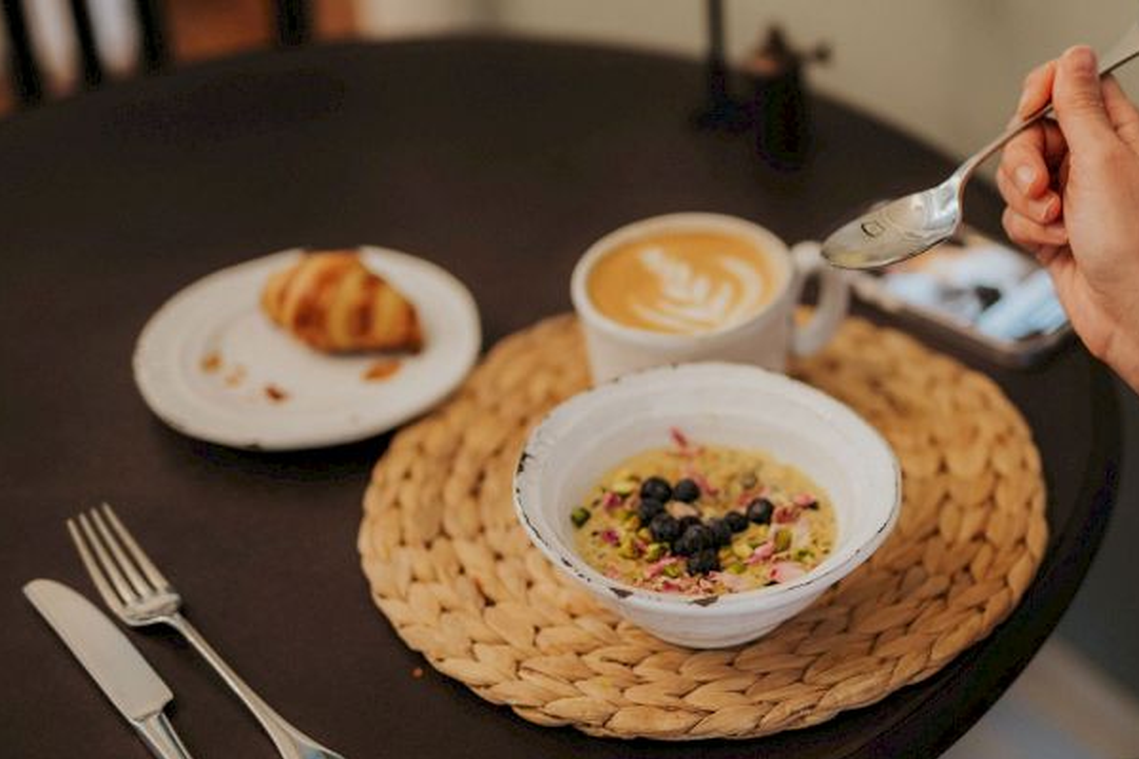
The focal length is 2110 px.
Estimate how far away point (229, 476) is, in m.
1.081
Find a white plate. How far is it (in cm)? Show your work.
Location: (289, 377)
Edges: (134, 373), (476, 347)
Apparent size = √((476 − 134)² + (373 − 347)²) = 343 px
Physical size ≈ 18.5 cm
Depth = focal length × physical size ÷ apparent size = 2110 × 18.5 ÷ 343 = 113.8 cm
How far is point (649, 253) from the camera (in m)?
1.140
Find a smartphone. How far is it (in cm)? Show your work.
Location: (974, 297)
Edges: (852, 272), (1069, 324)
Apparent size = √((1069 − 852)² + (324 − 272)²) = 223 px
Physical size ≈ 12.6 cm
Depth = focal length × physical size ÷ apparent size = 2110 × 12.6 ÷ 223 = 119.2 cm
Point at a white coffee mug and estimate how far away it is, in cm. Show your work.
Location: (725, 339)
Edges: (579, 316), (849, 295)
Apparent size = √((849 − 579)² + (316 − 295)²) = 271 px
Physical size ≈ 13.9 cm
Depth = focal length × physical size ÷ apparent size = 2110 × 13.9 ÷ 271 = 108.2 cm
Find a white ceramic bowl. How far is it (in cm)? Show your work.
Location: (710, 421)
Edges: (516, 478), (900, 489)
Apparent size = √((900 − 516)² + (489 − 478)²) = 384 px
Physical size ≈ 18.5 cm
Depth = focal length × physical size ÷ apparent size = 2110 × 18.5 ÷ 384 = 101.7 cm
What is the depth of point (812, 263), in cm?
110.9
